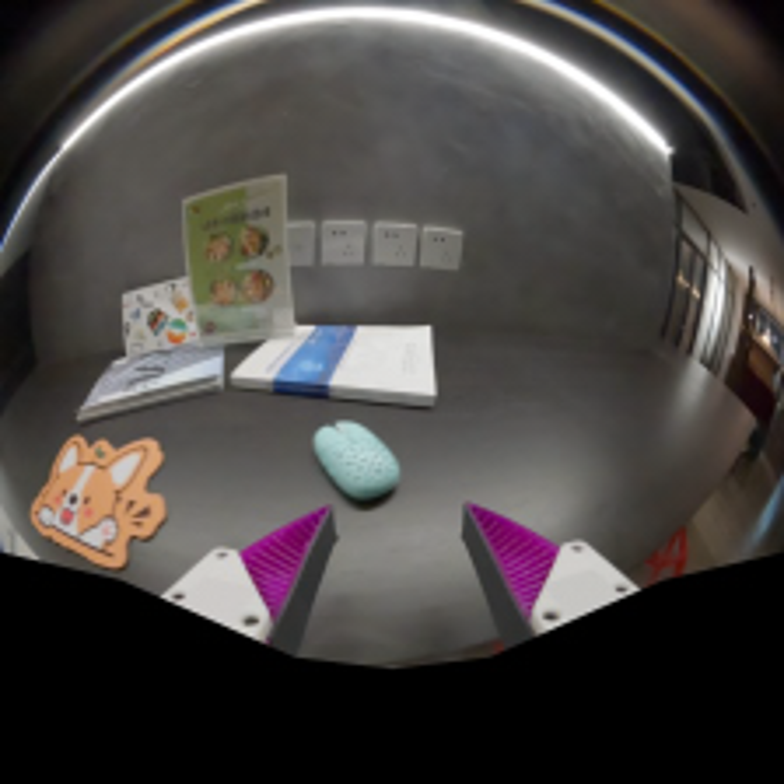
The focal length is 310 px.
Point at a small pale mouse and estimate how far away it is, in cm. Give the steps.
Position in the image: (358, 460)
Endpoints: (334, 481), (376, 439)
Span in the image = sqrt((376 - 334)^2 + (481 - 439)^2) = 59 px
True span: about 5.6 cm
Depth = focal length * true span / span in the image = 310 * 5.6 / 59 = 29.4 cm
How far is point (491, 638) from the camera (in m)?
0.151
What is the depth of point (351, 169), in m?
0.481
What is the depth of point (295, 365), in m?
0.441
